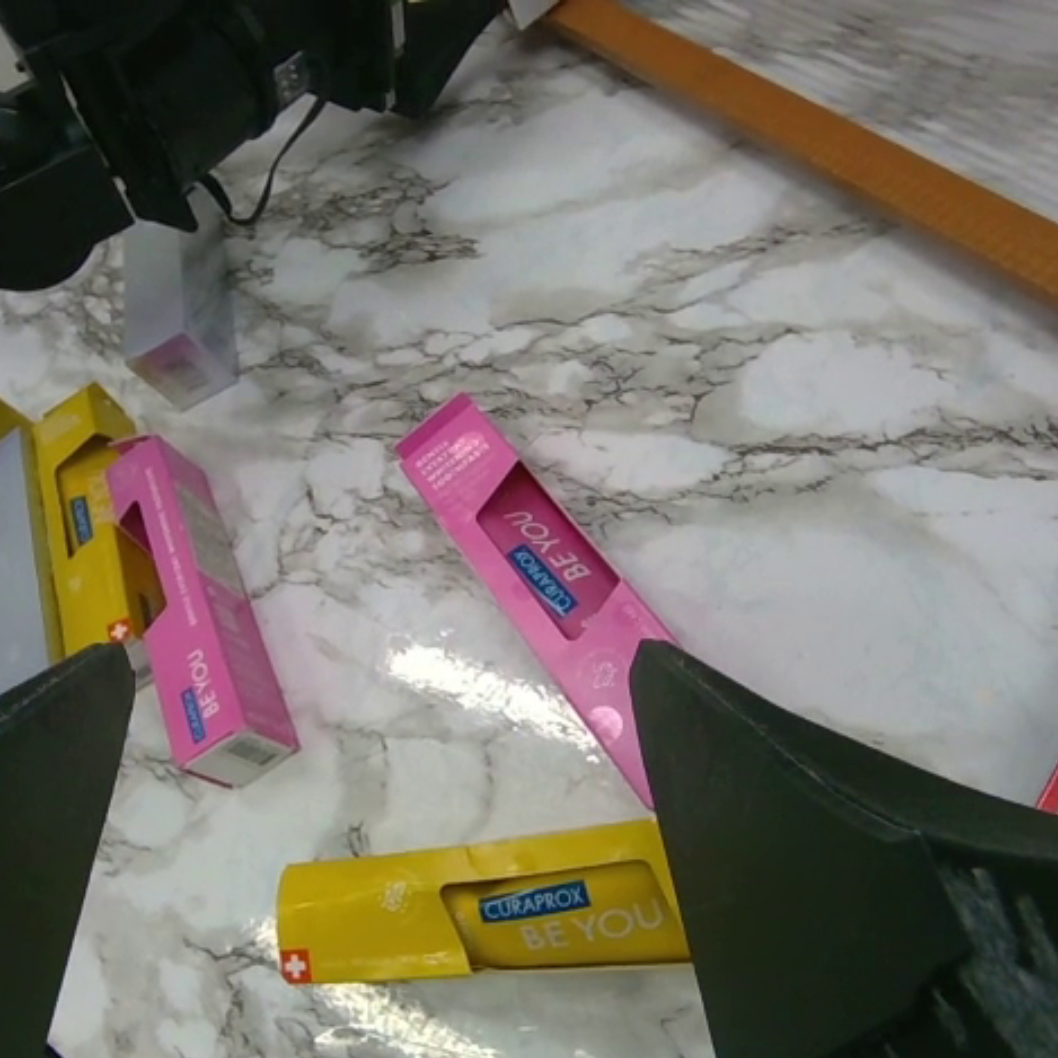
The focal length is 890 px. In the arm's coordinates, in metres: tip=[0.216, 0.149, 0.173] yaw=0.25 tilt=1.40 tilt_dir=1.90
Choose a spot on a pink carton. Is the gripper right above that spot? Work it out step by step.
Pink carton: pixel (583, 619)
Spot straight below the gripper: (592, 812)
Offset right in the image ≈ 0.003 m
Offset up in the image ≈ 0.059 m
Image right, in the arm's axes = (cos(yaw), sin(yaw)) = (cos(0.25), sin(0.25)) = (0.969, 0.247)
Image up, in the arm's axes = (-sin(yaw), cos(yaw)) = (-0.247, 0.969)
Move = offset right * image right + offset up * image up = 0.003 * (0.969, 0.247) + 0.059 * (-0.247, 0.969) = (-0.012, 0.058) m
New position = tip + move = (0.216, 0.149) + (-0.012, 0.058) = (0.204, 0.207) m
Length of the move = sqrt((-0.012)^2 + 0.058^2) = 0.059 m
Lined up (within 0.02 m)? 0.059 >= 0.02, so no
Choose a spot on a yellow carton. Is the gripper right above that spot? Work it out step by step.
Yellow carton: pixel (569, 901)
Spot straight below the gripper: (592, 812)
Offset right in the image ≈ -0.011 m
Offset up in the image ≈ -0.022 m
Image right, in the arm's axes = (cos(yaw), sin(yaw)) = (cos(0.25), sin(0.25)) = (0.969, 0.247)
Image up, in the arm's axes = (-sin(yaw), cos(yaw)) = (-0.247, 0.969)
Move = offset right * image right + offset up * image up = -0.011 * (0.969, 0.247) + (-0.022) * (-0.247, 0.969) = (-0.005, -0.024) m
New position = tip + move = (0.216, 0.149) + (-0.005, -0.024) = (0.211, 0.125) m
Length of the move = sqrt((-0.005)^2 + (-0.024)^2) = 0.025 m
Lined up (within 0.02 m)? 0.025 >= 0.02, so no
